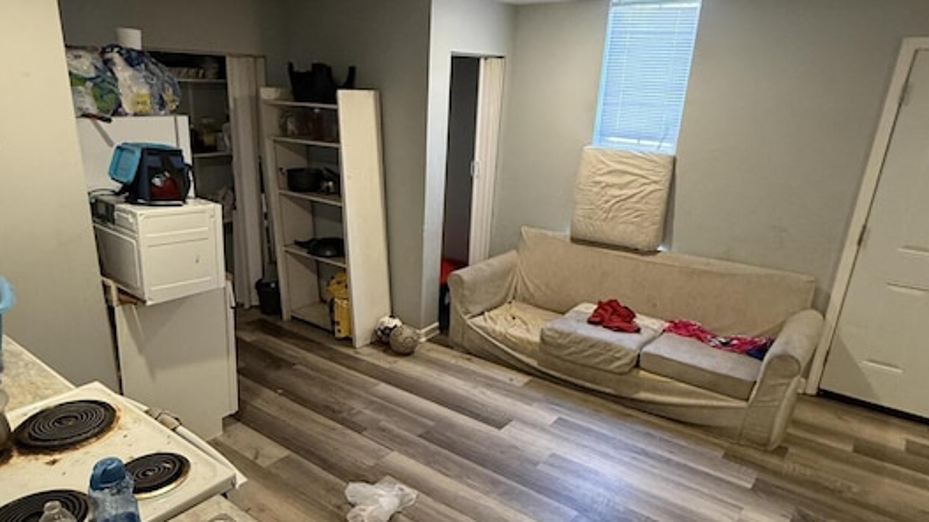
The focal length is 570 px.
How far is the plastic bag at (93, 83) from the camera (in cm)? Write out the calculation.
Edge pixels: (87, 47), (100, 119)
Real size ≈ 32.3 cm
Size in pixels = sqrt((100 - 87)^2 + (119 - 47)^2) = 73 px
Distance from the camera = focal length * real size / size in pixels = 570 * 32.3 / 73 = 252.2 cm
